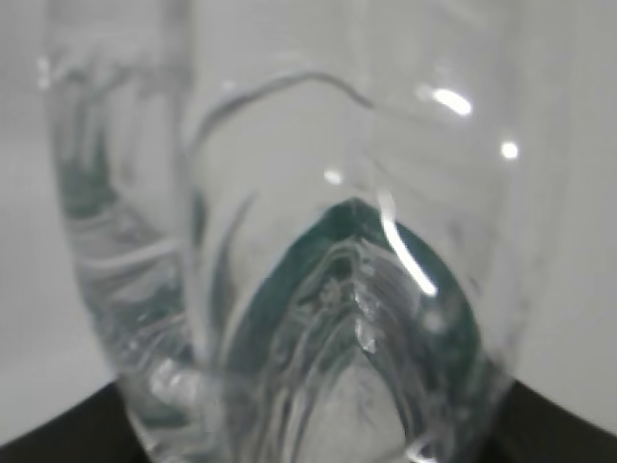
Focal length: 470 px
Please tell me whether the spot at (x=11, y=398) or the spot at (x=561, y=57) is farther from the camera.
spot at (x=561, y=57)
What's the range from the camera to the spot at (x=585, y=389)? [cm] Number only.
34.6
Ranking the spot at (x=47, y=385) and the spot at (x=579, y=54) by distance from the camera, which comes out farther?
spot at (x=579, y=54)
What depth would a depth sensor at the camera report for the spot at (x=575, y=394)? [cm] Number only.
35.0
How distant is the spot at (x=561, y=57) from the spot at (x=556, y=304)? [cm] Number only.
19.0
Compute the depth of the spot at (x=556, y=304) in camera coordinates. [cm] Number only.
35.3
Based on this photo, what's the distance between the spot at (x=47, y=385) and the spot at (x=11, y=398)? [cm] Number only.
2.2
